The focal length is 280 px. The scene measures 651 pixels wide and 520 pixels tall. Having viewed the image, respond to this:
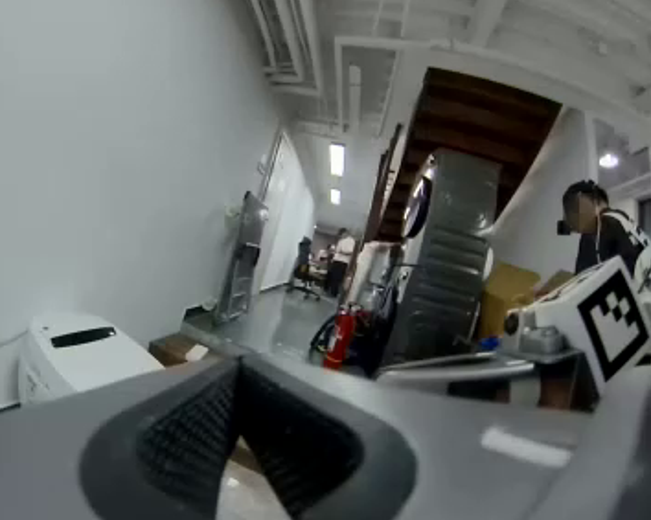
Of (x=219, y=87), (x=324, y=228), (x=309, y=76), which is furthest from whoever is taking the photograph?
(x=324, y=228)

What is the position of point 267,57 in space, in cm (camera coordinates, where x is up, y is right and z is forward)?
(175.6, -39.6, 201.8)

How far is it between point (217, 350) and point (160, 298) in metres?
0.547

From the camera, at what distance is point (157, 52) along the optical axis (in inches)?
33.45

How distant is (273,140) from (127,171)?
6.604ft

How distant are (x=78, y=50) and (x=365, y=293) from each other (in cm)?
267.8

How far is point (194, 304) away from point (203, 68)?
163.7cm

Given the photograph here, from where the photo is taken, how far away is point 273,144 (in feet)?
8.979

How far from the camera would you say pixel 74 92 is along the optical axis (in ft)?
1.796

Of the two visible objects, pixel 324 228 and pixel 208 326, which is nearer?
pixel 208 326

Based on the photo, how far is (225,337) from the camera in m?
1.867

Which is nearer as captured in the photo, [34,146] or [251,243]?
[34,146]

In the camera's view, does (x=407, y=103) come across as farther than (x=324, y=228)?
No

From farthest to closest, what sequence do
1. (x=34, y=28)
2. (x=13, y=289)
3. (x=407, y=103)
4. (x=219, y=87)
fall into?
(x=407, y=103)
(x=219, y=87)
(x=13, y=289)
(x=34, y=28)

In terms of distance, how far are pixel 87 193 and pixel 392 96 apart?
104.13 inches

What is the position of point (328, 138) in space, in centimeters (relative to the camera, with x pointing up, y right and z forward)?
(158.3, 9.6, 352.7)

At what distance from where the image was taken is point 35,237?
57.2cm

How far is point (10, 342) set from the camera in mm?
539

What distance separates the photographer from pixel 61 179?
2.015ft

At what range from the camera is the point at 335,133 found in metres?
3.338

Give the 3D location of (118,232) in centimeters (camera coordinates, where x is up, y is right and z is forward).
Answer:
(10.5, -88.4, 97.2)

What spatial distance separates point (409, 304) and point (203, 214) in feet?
4.803

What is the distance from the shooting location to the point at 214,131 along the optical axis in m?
1.531
